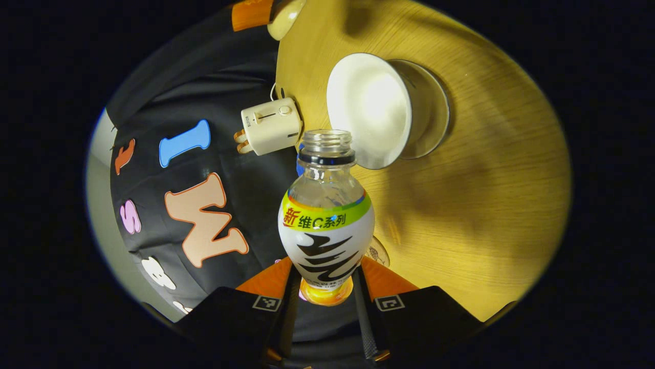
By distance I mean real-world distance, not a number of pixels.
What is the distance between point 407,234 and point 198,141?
2.576ft

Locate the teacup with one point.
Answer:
(381,110)

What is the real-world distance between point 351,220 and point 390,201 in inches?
6.22

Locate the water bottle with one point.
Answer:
(326, 220)

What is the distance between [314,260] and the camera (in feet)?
0.26

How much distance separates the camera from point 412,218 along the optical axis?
0.18 meters

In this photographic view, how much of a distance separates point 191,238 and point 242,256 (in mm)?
238

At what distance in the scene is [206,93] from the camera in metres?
0.48

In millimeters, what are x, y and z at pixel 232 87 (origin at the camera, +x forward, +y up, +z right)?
(522, 526, -435)

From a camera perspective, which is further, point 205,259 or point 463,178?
point 205,259

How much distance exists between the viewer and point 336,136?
7.8cm

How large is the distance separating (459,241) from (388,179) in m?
0.13

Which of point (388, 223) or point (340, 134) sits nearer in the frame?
point (340, 134)

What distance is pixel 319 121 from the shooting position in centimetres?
32.3

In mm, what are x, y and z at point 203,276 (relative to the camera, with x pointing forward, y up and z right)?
(446, -424, -523)

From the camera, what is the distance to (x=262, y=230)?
56.5cm

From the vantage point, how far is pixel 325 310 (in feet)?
1.93

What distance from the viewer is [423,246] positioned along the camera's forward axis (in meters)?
0.18

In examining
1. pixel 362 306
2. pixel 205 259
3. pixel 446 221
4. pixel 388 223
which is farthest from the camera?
pixel 205 259
